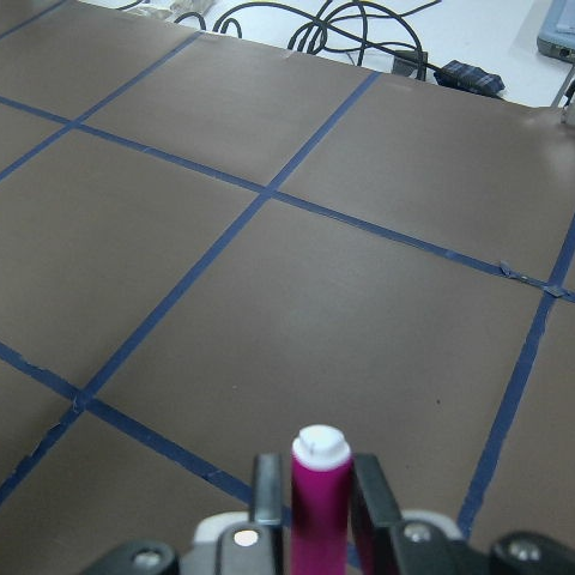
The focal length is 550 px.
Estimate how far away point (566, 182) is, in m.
0.489
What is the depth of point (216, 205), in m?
0.491
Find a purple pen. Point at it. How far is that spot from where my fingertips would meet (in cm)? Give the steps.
Where the fingertips would meet: pixel (315, 492), depth ~ 16.0 cm
Purple pen: pixel (322, 460), depth ~ 14.0 cm
Ahead = object depth - fingertip depth = 14.0 - 16.0 = -2.0 cm
Right of the fingertips ~ 0.1 cm
Down from the fingertips ~ -1.5 cm
Distance = sqrt(ahead**2 + right**2 + down**2) = sqrt((-2.0)**2 + 0.1**2 + (-1.5)**2) = 2.5 cm
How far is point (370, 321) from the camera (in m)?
0.400
